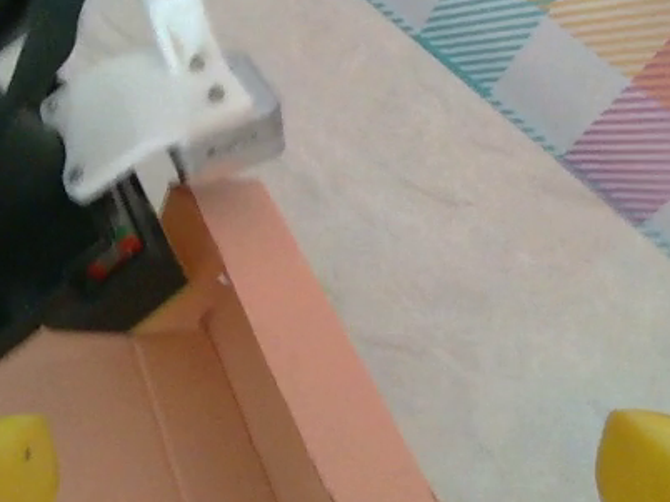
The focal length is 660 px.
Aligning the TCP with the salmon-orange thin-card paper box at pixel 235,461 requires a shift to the left.
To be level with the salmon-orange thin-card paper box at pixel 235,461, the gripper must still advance one hundred fifty-three millimetres.
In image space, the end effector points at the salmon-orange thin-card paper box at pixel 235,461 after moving down.
